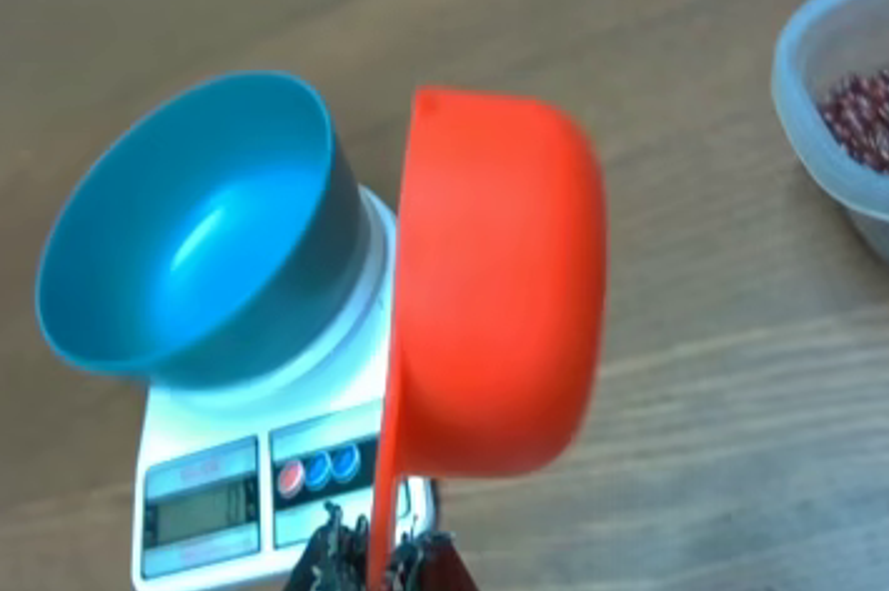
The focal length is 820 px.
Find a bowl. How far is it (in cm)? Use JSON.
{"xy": [201, 264], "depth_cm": 44.6}
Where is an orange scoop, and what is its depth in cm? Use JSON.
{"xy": [502, 194], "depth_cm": 9.4}
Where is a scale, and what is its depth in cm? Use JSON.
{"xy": [256, 452], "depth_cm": 38.3}
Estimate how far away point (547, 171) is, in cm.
9.7
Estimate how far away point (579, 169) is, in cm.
9.9
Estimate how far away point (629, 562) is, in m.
0.303
